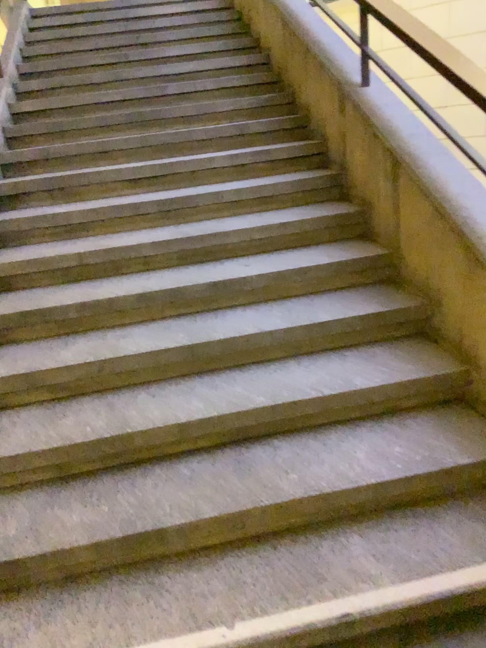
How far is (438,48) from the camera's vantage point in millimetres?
2055

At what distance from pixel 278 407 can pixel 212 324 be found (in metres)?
0.53

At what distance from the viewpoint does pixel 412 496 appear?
1799 mm

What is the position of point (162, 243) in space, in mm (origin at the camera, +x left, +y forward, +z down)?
(402, 2695, -371)

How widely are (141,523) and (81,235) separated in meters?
1.66

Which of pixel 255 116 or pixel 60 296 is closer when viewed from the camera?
pixel 60 296

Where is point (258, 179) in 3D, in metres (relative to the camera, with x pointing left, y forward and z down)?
(-0.10, 3.14, -0.80)

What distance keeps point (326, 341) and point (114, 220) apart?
138 cm

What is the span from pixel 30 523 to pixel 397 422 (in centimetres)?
131

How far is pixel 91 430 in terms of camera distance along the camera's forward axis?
6.19 feet

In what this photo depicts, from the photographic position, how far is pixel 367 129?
2543 mm

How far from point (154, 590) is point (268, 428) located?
2.22 ft

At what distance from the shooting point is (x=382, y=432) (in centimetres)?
194

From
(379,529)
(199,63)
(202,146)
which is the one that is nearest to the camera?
(379,529)

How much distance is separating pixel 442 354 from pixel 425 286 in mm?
302

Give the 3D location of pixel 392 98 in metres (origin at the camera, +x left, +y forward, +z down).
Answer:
(-0.74, 2.62, -1.07)

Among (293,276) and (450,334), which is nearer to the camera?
(450,334)

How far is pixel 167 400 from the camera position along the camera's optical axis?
2029mm

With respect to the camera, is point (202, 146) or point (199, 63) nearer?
point (202, 146)

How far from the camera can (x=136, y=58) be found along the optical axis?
14.2 feet

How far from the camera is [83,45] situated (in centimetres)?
457

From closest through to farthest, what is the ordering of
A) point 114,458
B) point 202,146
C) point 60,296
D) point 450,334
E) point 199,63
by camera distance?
1. point 114,458
2. point 450,334
3. point 60,296
4. point 202,146
5. point 199,63

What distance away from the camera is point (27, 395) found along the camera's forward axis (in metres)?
2.12
